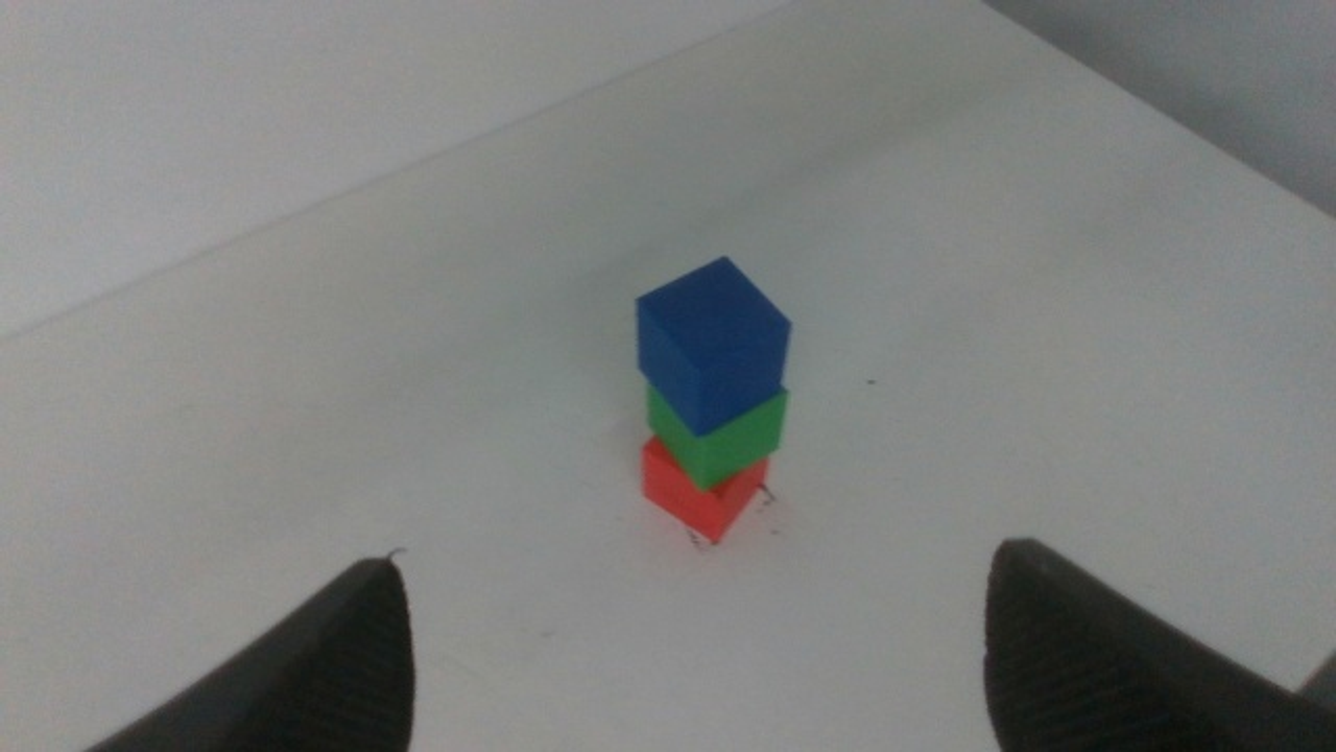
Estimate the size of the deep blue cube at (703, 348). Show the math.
True span ~ 7.0 cm
Opposite edges: (648, 378), (777, 309)
Span in pixels = sqrt((777 - 648)**2 + (378 - 309)**2) = 146 px
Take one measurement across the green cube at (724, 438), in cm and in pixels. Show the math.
True span ~ 6.1 cm
Opposite edges: (659, 437), (778, 439)
Span in pixels = sqrt((778 - 659)**2 + (439 - 437)**2) = 119 px
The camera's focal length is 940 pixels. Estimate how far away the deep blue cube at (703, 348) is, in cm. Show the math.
Depth = focal length * true span / span in pixels = 940 * 7.0 / 146 = 45.1 cm
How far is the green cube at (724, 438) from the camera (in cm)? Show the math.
Depth = focal length * true span / span in pixels = 940 * 6.1 / 119 = 48.2 cm
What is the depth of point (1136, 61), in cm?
87.7
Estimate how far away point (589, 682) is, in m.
0.472
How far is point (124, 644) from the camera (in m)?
0.482
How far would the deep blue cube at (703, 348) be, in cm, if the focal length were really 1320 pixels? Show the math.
Depth = focal length * true span / span in pixels = 1320 * 7.0 / 146 = 63.3 cm
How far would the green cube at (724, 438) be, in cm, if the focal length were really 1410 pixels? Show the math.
Depth = focal length * true span / span in pixels = 1410 * 6.1 / 119 = 72.3 cm
